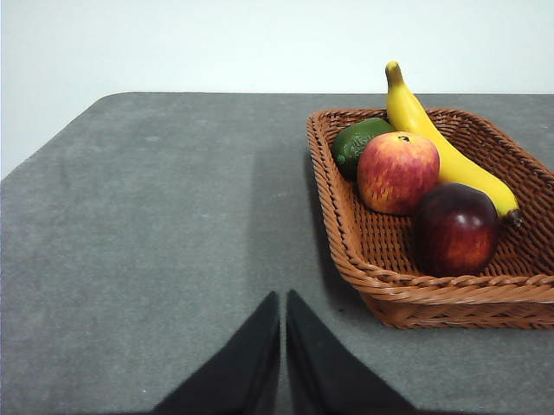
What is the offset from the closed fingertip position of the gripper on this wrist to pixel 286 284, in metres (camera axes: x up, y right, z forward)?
(-0.028, 0.001, 0.172)

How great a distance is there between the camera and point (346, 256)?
230mm

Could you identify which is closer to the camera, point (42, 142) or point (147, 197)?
point (147, 197)

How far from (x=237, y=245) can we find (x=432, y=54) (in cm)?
55.0

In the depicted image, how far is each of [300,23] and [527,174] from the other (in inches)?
17.65

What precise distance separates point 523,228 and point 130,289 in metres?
0.311

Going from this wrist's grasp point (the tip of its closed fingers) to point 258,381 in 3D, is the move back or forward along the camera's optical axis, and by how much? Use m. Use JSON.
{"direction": "back", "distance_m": 0.042}

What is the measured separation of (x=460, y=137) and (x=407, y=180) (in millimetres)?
163

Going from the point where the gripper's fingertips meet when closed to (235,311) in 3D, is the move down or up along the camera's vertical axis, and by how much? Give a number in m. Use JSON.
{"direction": "down", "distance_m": 0.042}

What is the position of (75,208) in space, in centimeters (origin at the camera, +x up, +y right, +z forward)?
(-0.1, -19.8, 37.6)

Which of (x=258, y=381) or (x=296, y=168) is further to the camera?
(x=296, y=168)

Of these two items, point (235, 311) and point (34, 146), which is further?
point (34, 146)

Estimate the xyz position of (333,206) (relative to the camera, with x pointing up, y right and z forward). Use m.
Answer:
(0.001, 0.035, 0.277)

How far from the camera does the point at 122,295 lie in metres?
0.282

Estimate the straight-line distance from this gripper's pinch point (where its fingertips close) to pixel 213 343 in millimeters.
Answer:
145

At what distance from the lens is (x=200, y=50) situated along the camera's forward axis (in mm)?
660

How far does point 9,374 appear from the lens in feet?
0.744

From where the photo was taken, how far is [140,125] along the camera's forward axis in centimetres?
56.0

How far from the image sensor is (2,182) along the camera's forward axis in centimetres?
41.3

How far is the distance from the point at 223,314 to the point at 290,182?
195 millimetres

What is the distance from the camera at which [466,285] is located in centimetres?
21.2

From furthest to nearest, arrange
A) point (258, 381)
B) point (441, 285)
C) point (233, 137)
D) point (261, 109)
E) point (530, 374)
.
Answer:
point (261, 109) → point (233, 137) → point (530, 374) → point (441, 285) → point (258, 381)

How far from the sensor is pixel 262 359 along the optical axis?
0.086m

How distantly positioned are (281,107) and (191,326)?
0.455 metres

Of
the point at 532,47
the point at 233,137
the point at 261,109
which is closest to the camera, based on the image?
the point at 233,137

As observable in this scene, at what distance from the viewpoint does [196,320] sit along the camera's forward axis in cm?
26.5

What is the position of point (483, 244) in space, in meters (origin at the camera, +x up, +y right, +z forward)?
(-0.024, 0.133, 0.263)
